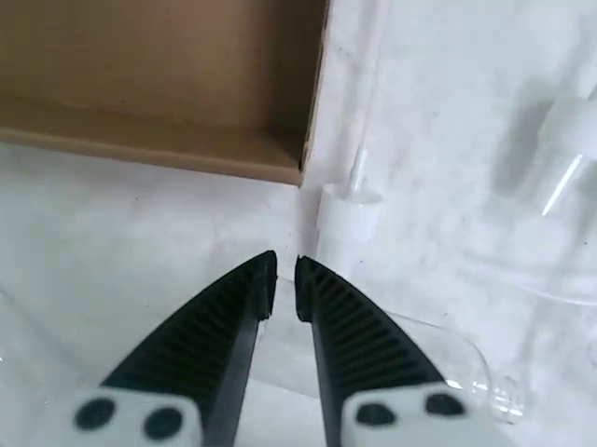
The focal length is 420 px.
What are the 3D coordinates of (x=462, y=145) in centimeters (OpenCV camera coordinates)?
(6.0, -3.0, 16.2)

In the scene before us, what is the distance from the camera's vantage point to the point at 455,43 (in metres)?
0.151

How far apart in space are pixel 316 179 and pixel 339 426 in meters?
0.108

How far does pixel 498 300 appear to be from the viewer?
18.0cm

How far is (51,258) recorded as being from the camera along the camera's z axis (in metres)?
0.190

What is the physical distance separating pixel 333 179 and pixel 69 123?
9.5 centimetres

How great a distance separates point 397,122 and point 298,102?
0.126 feet

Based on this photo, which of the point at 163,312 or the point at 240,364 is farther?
the point at 163,312

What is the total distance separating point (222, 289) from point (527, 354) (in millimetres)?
145

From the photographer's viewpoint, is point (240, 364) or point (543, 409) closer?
point (240, 364)

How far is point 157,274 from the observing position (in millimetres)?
189

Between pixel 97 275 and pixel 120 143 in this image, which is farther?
pixel 97 275

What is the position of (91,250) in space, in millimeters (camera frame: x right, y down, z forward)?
(-95, 12, 188)

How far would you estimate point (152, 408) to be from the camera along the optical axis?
74 mm

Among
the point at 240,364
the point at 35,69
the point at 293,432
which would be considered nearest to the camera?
the point at 240,364

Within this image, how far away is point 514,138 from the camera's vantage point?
0.522ft

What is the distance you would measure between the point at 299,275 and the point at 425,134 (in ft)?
0.246

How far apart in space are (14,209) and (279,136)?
0.125 metres

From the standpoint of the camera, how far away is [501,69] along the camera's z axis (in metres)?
0.153

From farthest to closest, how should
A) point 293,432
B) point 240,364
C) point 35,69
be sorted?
1. point 293,432
2. point 35,69
3. point 240,364

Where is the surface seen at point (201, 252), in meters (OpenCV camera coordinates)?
(-0.046, 0.013, 0.184)

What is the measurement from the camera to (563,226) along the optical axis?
16.8 centimetres

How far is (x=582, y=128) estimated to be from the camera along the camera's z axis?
0.138m
